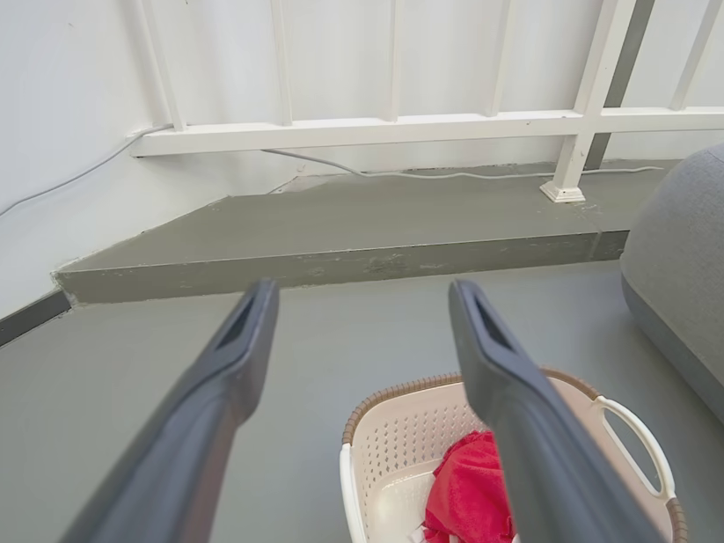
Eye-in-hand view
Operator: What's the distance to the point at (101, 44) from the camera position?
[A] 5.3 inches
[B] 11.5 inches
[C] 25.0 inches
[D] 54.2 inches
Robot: C
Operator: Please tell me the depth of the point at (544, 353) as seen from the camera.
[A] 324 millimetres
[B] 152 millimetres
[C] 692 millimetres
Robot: C
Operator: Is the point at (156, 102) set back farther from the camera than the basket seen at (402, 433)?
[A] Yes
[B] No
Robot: A
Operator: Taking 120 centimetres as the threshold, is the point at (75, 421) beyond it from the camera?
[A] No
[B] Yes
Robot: A
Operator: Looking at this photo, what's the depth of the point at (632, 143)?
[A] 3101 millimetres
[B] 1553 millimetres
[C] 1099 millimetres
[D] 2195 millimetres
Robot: C
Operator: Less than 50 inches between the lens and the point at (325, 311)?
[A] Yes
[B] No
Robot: A
